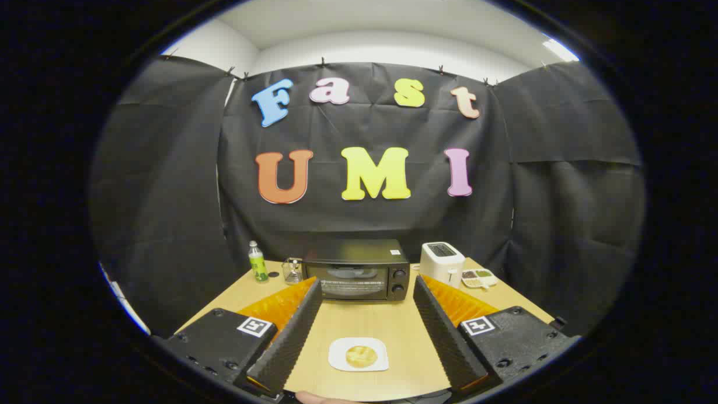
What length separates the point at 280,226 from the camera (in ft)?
3.049

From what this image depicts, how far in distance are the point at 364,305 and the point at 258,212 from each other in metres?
0.751

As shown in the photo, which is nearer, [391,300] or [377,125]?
[391,300]

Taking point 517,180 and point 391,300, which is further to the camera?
point 517,180

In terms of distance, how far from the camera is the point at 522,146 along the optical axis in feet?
2.673

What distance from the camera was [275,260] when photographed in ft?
3.077

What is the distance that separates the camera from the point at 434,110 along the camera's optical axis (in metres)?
0.983

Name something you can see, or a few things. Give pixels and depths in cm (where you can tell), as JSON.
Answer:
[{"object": "round golden pastry", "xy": [362, 355]}, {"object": "small white plate", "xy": [339, 361]}, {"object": "white toaster", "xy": [441, 263], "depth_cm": 55.3}, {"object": "green bottle", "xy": [258, 262], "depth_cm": 64.9}, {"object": "small glass jar", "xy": [293, 271]}, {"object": "black toaster oven", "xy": [356, 276], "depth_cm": 52.3}]

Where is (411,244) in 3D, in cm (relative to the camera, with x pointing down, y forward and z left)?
(25.4, 94.3, -27.0)

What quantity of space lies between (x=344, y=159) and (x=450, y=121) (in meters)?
0.703

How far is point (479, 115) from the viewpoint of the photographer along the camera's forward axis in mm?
955

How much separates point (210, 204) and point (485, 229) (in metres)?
1.585

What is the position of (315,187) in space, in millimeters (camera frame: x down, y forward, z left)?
(-88, 961, 223)

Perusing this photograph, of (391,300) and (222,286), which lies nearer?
(391,300)

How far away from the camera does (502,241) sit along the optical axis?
0.947 m

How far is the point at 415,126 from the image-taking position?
994 mm

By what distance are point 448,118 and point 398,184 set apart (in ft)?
1.929

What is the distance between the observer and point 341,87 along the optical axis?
96.7 centimetres
